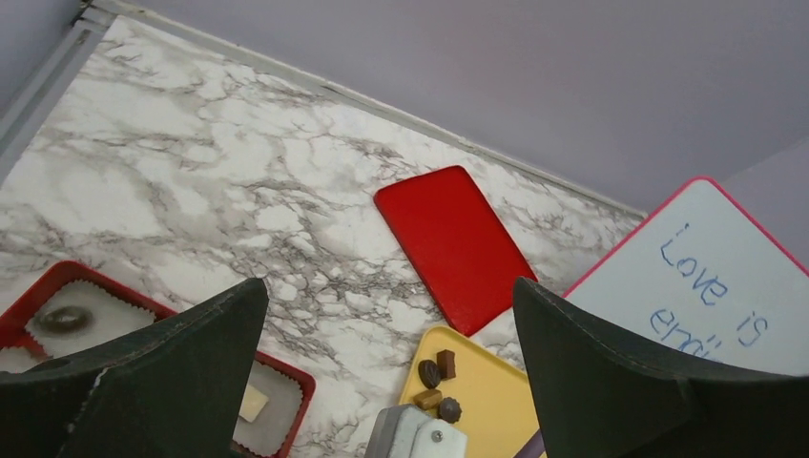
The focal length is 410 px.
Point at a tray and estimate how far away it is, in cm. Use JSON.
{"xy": [462, 252], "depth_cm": 64.0}
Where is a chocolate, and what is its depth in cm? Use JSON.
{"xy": [428, 367], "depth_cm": 50.7}
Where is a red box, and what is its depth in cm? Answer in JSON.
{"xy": [66, 271], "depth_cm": 35.6}
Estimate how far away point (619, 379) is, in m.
0.076
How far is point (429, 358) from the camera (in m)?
0.529
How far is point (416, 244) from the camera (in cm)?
60.6
